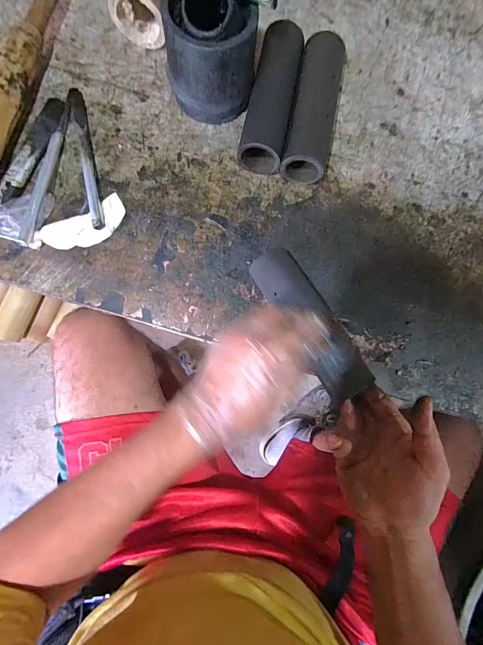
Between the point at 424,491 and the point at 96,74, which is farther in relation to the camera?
the point at 96,74

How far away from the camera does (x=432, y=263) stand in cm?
41.7

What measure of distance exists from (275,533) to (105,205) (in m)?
0.458

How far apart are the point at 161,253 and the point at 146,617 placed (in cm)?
36.2

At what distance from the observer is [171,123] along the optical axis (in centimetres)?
41.4

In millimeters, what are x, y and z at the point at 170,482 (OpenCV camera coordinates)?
(-60, 134, 264)

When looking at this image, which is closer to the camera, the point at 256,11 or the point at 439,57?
the point at 256,11

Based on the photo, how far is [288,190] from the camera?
1.363 ft

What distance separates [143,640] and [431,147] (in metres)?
0.628

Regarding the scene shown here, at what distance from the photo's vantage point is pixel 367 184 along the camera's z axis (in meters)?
0.422

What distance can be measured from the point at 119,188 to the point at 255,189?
0.569ft

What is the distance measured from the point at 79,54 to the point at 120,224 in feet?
0.810

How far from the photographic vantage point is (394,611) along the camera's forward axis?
276 mm

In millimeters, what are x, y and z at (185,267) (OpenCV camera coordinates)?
(-70, -68, 393)

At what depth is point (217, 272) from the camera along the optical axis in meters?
0.396

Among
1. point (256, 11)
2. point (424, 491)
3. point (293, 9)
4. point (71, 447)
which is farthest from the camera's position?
point (293, 9)

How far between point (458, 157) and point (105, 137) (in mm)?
476

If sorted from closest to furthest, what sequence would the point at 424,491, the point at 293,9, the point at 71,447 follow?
the point at 424,491, the point at 71,447, the point at 293,9

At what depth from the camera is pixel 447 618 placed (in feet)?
0.883

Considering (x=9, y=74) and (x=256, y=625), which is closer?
(x=256, y=625)

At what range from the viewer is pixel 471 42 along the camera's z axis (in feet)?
1.484

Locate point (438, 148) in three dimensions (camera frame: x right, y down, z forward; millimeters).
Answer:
(273, -240, 435)

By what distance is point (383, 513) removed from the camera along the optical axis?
0.283 metres
